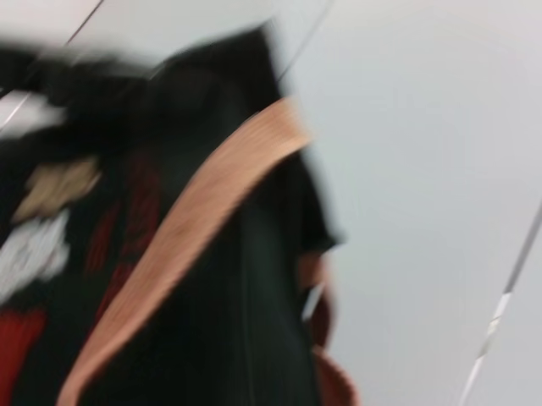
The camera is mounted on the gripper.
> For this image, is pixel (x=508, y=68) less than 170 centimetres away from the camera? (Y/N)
Y.
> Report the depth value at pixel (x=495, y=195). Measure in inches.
25.8 inches.
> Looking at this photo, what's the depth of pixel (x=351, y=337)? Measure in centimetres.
61.8 centimetres.
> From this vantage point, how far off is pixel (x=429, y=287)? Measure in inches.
24.6 inches.
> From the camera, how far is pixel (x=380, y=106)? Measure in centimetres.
73.2 centimetres.
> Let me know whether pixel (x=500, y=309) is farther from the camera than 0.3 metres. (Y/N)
Y.
